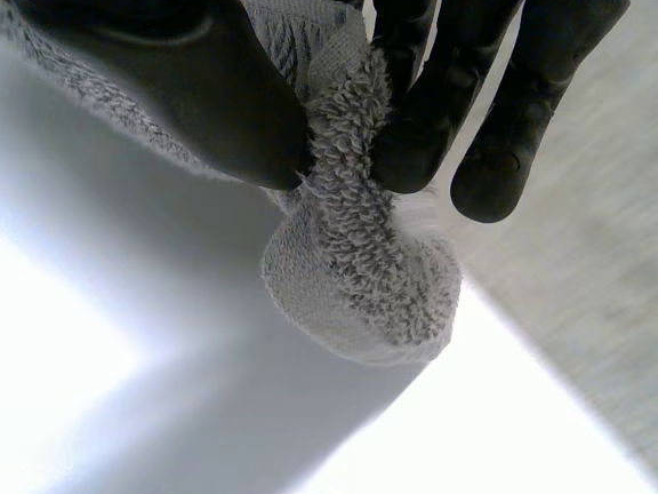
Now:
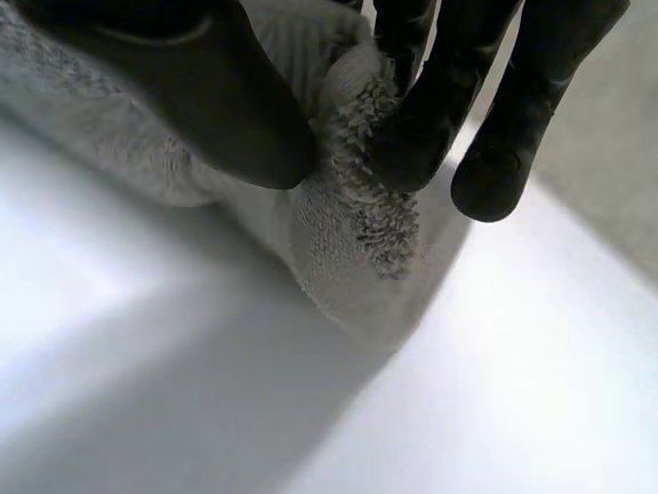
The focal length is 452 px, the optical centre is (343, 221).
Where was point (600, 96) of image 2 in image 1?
[545, 223]
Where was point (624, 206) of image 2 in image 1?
[567, 332]
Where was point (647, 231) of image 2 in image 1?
[589, 360]
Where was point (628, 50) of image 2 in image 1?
[571, 184]
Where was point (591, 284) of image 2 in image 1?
[526, 424]
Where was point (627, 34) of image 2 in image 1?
[569, 170]
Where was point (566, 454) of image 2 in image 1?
out of view
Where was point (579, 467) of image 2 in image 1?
out of view
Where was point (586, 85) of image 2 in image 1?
[532, 211]
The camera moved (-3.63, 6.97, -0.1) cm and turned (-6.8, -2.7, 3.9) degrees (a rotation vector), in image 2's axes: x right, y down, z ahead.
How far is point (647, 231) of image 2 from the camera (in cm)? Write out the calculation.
Match in image 1: (589, 360)
Lens distortion: small
Corrected for the turn = (589, 360) rotated by (6.8, 2.7, -3.9) degrees = (617, 289)
Parallax in y = 289 − 231 = 58 px
Pixels from centre = 289 − 221 = 68 px
Depth = (focal length × move down − pixels from centre × move ahead) / parallax = (452 × 6.97 − 68 × (-0.1)) / 58 = (3150.44 − (-6.8)) / 58 = 3157.24 / 58 = 54.4 cm
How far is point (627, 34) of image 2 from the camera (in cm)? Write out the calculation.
Match in image 1: (569, 170)
Lens distortion: small
Corrected for the turn = (569, 170) rotated by (6.8, 2.7, -3.9) degrees = (596, 96)
Parallax in y = 96 − 34 = 62 px
Pixels from centre = 96 − 221 = -125 px
Depth = (focal length × move down − pixels from centre × move ahead) / parallax = (452 × 6.97 − (-125) × (-0.1)) / 62 = (3150.44 − 12.5) / 62 = 3137.94 / 62 = 50.6 cm
